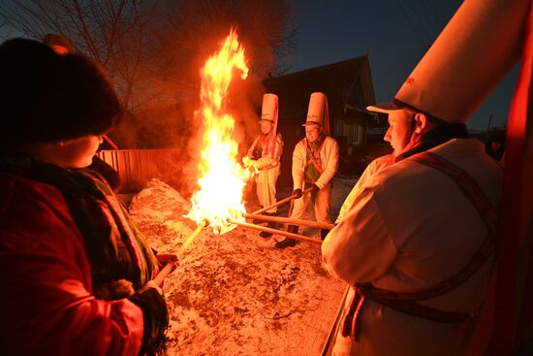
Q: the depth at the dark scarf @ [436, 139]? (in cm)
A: 92.5cm
